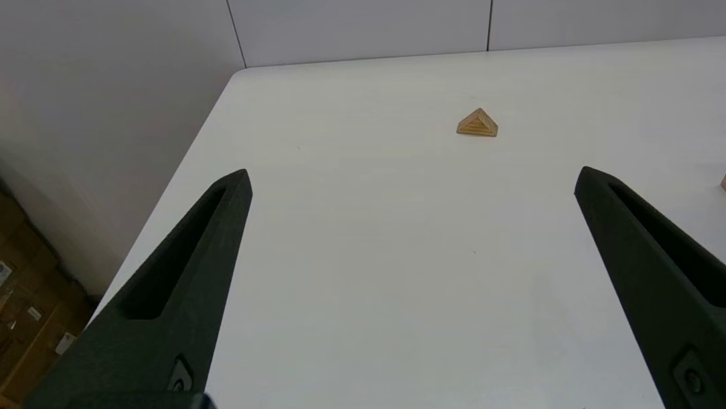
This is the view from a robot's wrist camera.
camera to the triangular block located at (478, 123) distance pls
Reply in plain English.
Somewhere near 507 mm.

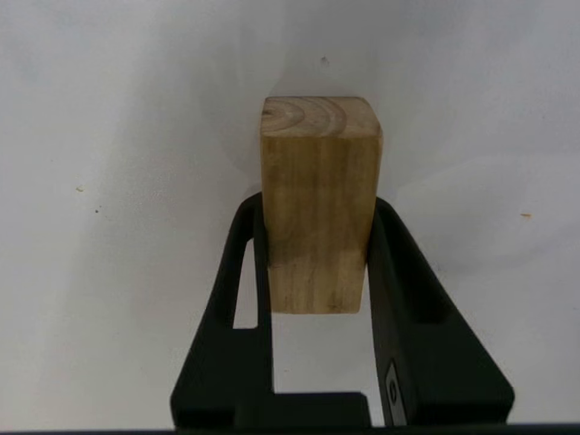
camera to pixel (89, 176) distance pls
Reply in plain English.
Somewhere near 134 mm.

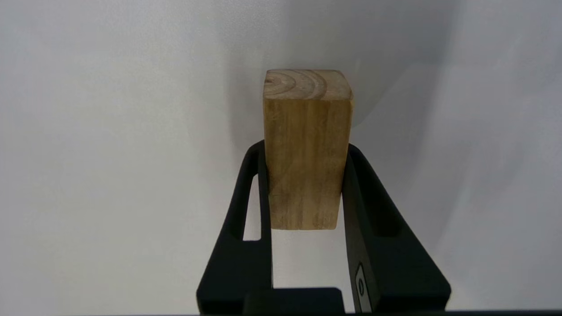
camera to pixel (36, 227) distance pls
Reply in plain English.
Somewhere near 188 mm.

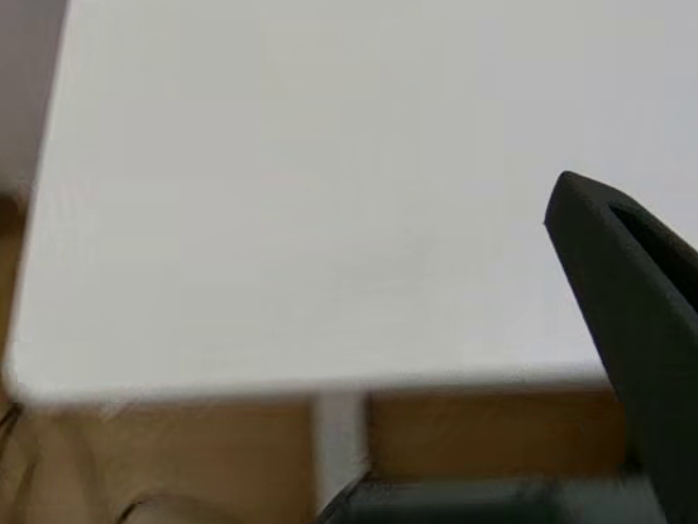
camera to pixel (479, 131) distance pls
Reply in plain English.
Somewhere near 531 mm.

